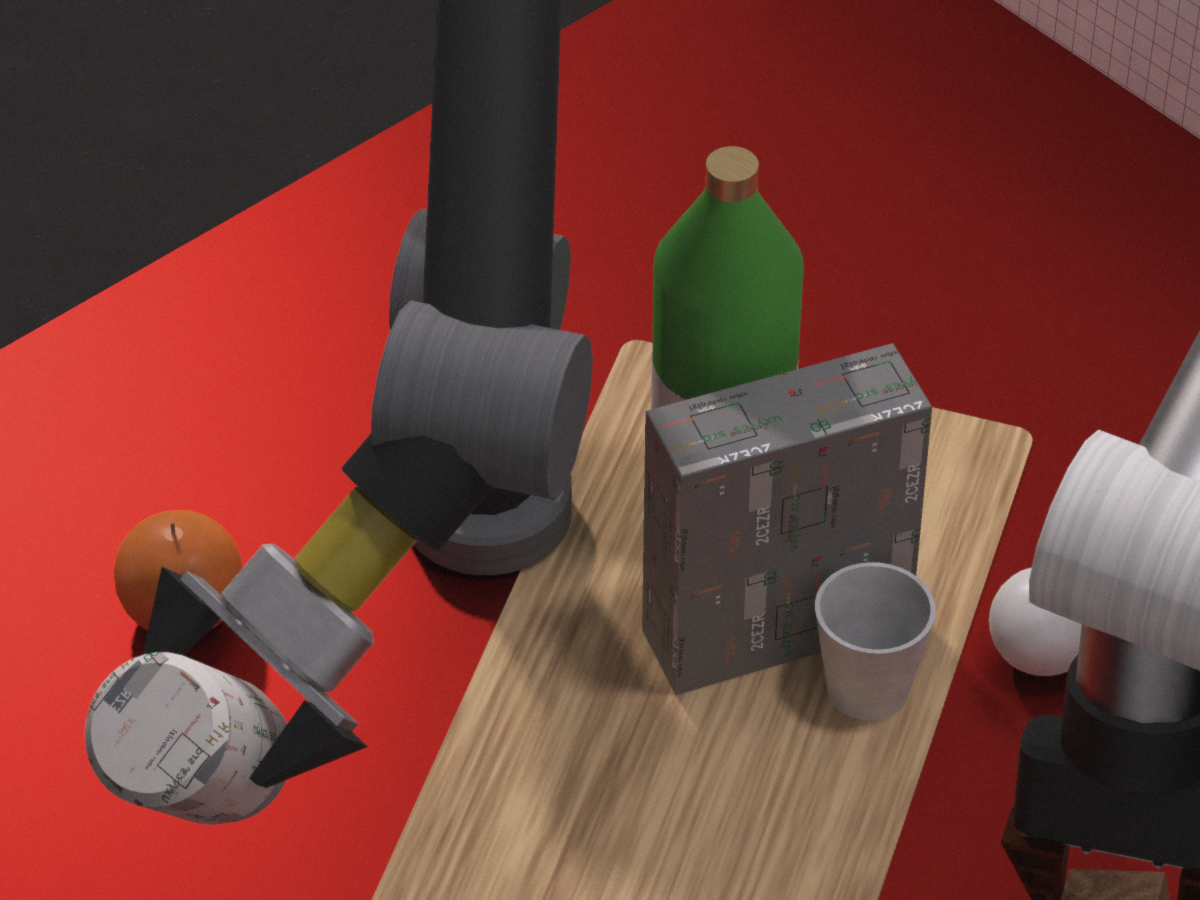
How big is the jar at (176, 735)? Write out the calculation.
True size ≈ 8.6 cm
Opposite edges: (89, 709), (260, 760)
Size in pixels = √((260 − 89)² + (760 − 709)²) = 178 px
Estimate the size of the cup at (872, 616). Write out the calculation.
True size ≈ 9.4 cm
Opposite edges: (842, 711), (889, 564)
Size in pixels = √((889 − 842)² + (711 − 564)²) = 154 px
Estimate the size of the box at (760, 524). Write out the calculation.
True size ≈ 17.5 cm
Opposite edges: (643, 557), (924, 480)
Size in pixels = √((924 − 643)² + (557 − 480)²) = 291 px
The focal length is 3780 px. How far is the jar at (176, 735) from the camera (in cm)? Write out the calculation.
Distance = focal length × true size / size in pixels = 3780 × 8.6 / 178 = 182.6 cm
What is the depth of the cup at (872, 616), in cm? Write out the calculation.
Distance = focal length × true size / size in pixels = 3780 × 9.4 / 154 = 230.7 cm
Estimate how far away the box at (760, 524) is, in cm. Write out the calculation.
Distance = focal length × true size / size in pixels = 3780 × 17.5 / 291 = 227.3 cm
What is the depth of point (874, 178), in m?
2.614
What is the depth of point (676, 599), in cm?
223.1
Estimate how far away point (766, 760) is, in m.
2.258
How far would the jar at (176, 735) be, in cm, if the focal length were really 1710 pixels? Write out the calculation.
Distance = focal length × true size / size in pixels = 1710 × 8.6 / 178 = 82.6 cm
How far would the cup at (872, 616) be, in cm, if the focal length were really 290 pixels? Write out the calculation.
Distance = focal length × true size / size in pixels = 290 × 9.4 / 154 = 17.7 cm
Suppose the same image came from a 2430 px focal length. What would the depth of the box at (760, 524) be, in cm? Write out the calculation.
Distance = focal length × true size / size in pixels = 2430 × 17.5 / 291 = 146.1 cm
